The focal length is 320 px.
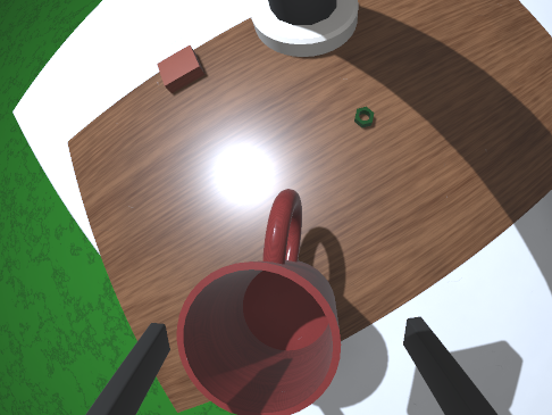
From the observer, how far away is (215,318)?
158mm

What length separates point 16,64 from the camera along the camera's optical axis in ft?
4.954

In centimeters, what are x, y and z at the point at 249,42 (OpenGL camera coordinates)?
(-2.3, 13.9, -24.7)

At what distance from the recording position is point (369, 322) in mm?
200

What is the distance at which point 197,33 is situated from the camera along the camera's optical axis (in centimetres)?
25.9

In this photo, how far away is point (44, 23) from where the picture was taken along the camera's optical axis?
5.002ft

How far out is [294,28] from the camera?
0.723 ft

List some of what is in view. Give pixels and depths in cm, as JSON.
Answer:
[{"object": "block", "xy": [180, 69], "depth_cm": 23.8}, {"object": "mug", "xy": [262, 326], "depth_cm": 20.7}, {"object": "nut", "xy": [367, 113], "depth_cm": 21.8}]

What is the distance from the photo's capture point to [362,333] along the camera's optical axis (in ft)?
0.656

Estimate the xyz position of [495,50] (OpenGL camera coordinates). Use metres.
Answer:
(0.191, 0.135, -0.211)

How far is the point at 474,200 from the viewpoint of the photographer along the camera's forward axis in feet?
0.654

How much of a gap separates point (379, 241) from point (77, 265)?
135.1cm

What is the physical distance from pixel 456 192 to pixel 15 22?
297.1 centimetres
